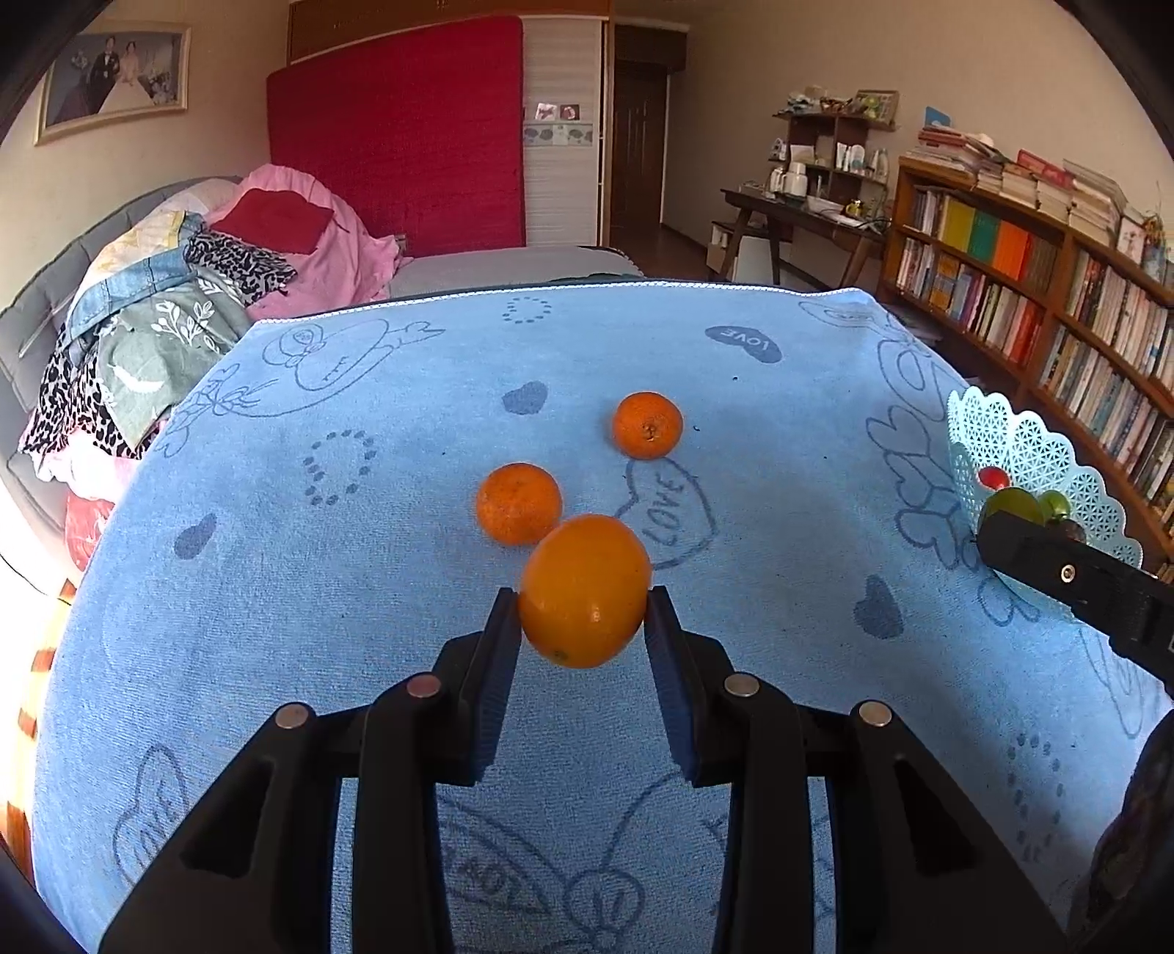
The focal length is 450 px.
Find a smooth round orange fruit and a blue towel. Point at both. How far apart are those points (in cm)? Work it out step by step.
Smooth round orange fruit: at (585, 581), depth ≈ 11.0 cm
Blue towel: at (295, 544), depth ≈ 19.9 cm
Gap across the image ≈ 15.0 cm
Depth gap = 19.9 − 11.0 = 8.9 cm
Straight-line distance = √(gap across the image² + depth gap²) = √(15.0² + 8.9²) = 17.4 cm
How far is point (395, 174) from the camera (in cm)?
222.5
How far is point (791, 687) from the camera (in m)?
0.161
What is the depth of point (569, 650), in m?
0.108
